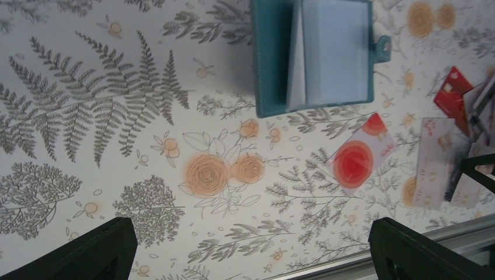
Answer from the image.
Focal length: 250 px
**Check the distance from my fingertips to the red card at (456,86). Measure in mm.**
About 351 mm.

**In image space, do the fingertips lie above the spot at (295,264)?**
Yes.

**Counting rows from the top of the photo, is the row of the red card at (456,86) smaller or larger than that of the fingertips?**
Smaller.

